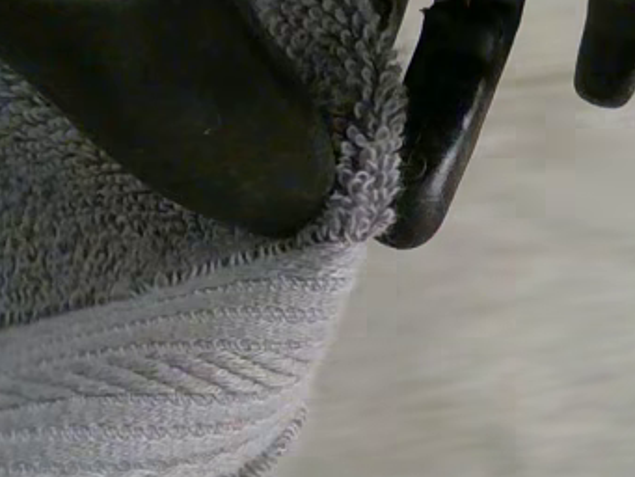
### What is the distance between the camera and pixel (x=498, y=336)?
Depth: 57.3 cm.

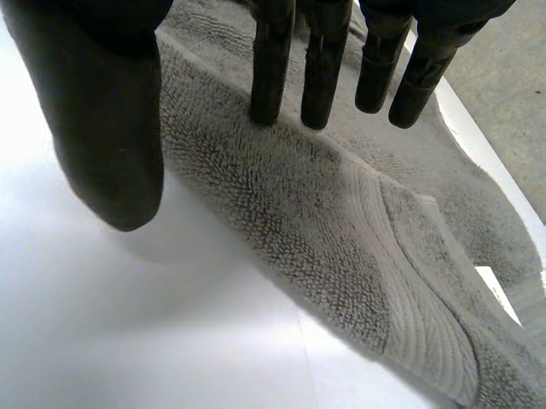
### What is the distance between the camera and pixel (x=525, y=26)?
Depth: 59.4 cm.

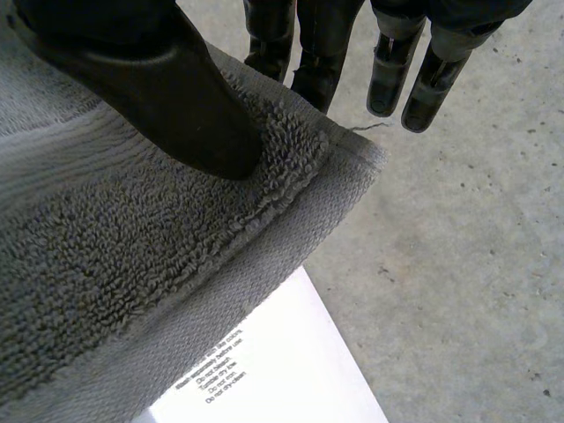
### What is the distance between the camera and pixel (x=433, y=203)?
Depth: 49.5 cm.

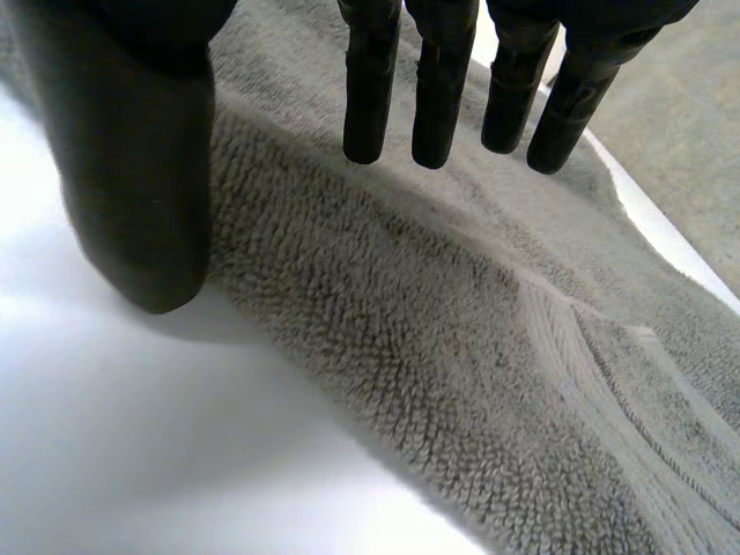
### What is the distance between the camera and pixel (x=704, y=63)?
Depth: 61.6 cm.

